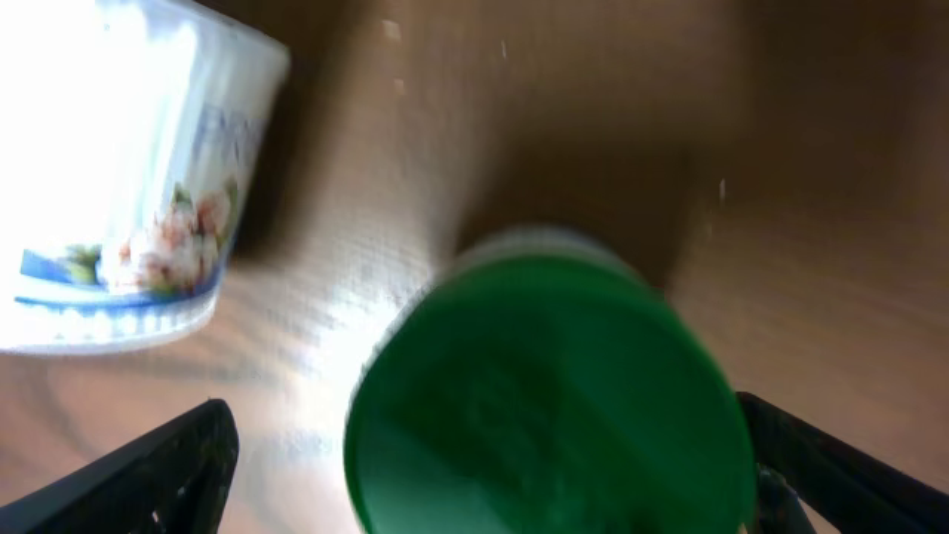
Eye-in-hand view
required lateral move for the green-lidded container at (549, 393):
Right.
